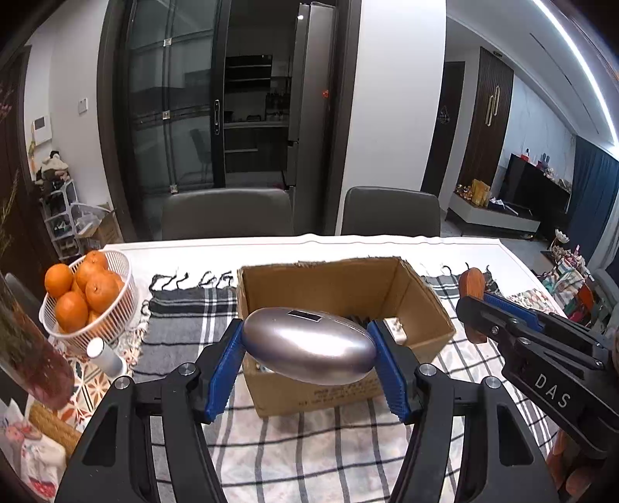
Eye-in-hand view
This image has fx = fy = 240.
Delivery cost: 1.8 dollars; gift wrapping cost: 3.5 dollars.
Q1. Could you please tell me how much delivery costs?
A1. Delivery costs 1.8 dollars.

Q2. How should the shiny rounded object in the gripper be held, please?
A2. Firmly but gently, as its smooth surface may slip.

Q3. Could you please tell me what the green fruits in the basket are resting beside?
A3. The fruits are orange, beside a small white bottle.

Q4. Measured from the camera, is the open cardboard box near column 321, row 283 farther than pixel column 262, row 75? Return a boolean.
A4. false

Q5. Let me know the depth of the grey plaid cloth near column 182, row 325.
A5. 378 millimeters

Q6. Give the range difference of pixel column 367, row 120 relative to pixel column 260, row 219.
A6. 555 millimeters

Q7. Find the depth of pixel column 464, row 110.
A7. 1901 millimeters

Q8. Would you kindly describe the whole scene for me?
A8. A gripper with black arms and blue pads holds a shiny, rounded object above a dining table. The table has a plaid cloth, a carton and a basket of fruit on it. Behind it are dark chairs, a glass sliding door and a living area with a television.

